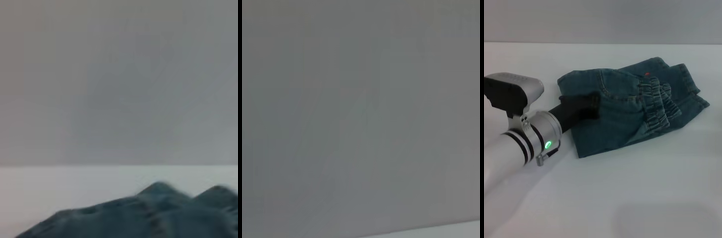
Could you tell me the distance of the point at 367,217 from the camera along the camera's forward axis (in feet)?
1.407

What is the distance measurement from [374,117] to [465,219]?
12.7 centimetres

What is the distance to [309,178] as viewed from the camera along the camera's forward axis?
0.413m

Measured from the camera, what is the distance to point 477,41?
35.4 centimetres

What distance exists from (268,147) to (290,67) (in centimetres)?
7.5

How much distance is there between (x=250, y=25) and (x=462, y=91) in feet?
0.547

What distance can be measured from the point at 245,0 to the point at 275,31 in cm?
3.0

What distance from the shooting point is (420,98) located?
376mm

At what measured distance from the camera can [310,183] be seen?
1.363ft

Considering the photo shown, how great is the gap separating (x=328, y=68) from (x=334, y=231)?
0.158 meters

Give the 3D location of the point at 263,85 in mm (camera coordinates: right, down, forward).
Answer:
(-77, -26, 377)

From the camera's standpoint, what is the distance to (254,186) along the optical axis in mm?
419

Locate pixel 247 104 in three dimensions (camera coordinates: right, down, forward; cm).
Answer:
(-9.2, -1.2, 38.4)

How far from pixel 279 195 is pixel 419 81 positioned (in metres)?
0.161

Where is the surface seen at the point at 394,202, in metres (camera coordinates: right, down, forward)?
(0.029, 0.073, 0.420)

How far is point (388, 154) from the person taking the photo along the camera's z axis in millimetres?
399

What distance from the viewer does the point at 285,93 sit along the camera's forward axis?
378mm

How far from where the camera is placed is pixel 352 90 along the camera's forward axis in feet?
1.230
